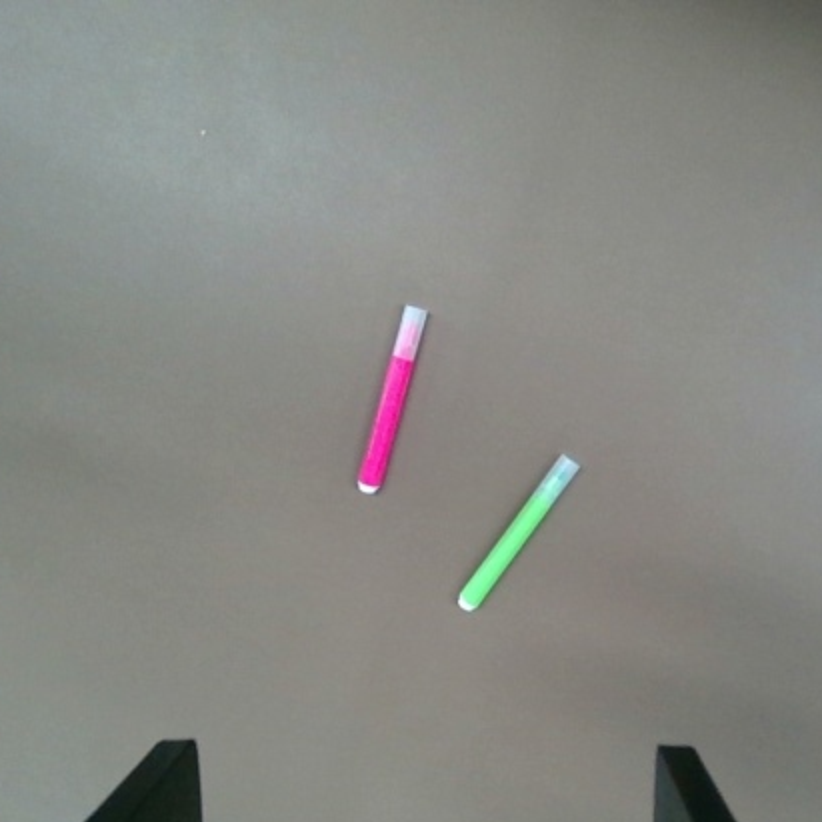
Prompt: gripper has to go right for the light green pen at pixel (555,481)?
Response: yes

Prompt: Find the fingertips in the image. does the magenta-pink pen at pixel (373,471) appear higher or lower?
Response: higher

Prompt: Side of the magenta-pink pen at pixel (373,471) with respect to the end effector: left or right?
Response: left

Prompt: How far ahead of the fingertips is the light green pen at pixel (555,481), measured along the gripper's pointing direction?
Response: 381mm

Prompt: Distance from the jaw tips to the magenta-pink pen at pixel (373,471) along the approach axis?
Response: 387mm

